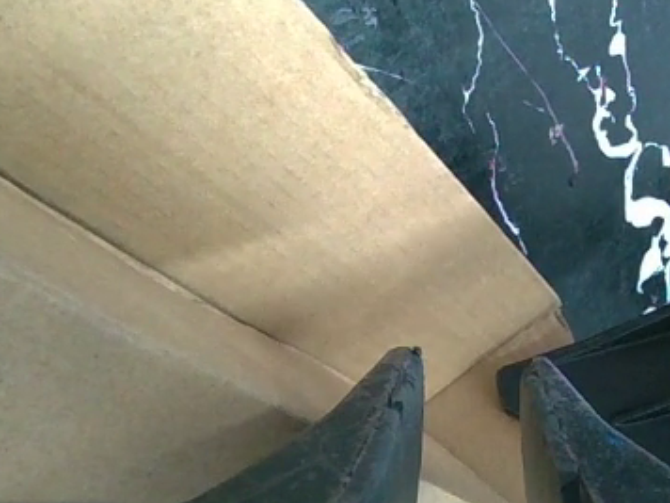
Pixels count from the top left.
How far is it from point (482, 460) over to point (292, 302), in centimetres? No need to be exact. Answer in JSON.

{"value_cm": 7}

Do you think point (605, 443) or point (482, 460) is closer to the camera? Answer in JSON.

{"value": "point (605, 443)"}

Is it more than 10 centimetres from the camera to point (219, 445)? Answer in JSON.

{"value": true}

What's the camera's distance to point (168, 32), in centimetres? No need to be exact. Answer in JSON.

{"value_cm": 15}

Now determine: point (644, 211) or point (335, 268), which is farther from the camera? Answer in JSON.

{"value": "point (644, 211)"}

depth from camera for point (292, 302)
(Unit: centimetres) No need to be exact. Answer in JSON.

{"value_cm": 20}

